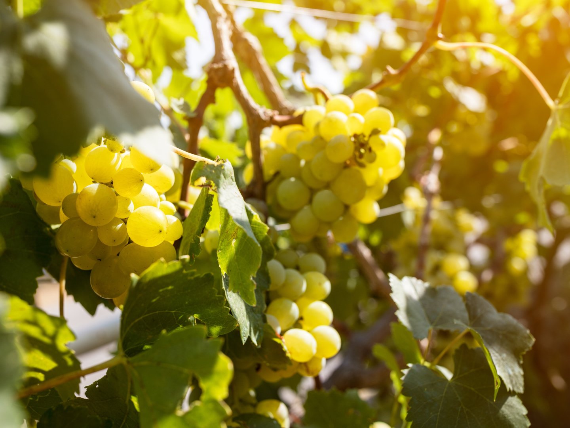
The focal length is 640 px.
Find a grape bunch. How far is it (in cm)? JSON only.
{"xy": [111, 211], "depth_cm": 28.0}
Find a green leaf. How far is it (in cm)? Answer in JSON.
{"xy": [171, 305], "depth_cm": 27.3}
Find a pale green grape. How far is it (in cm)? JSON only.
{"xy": [54, 185], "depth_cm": 28.3}
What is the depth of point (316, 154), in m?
0.39
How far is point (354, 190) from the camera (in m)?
0.38
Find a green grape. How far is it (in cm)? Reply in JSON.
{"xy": [97, 205], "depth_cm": 27.5}
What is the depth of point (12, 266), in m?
0.32
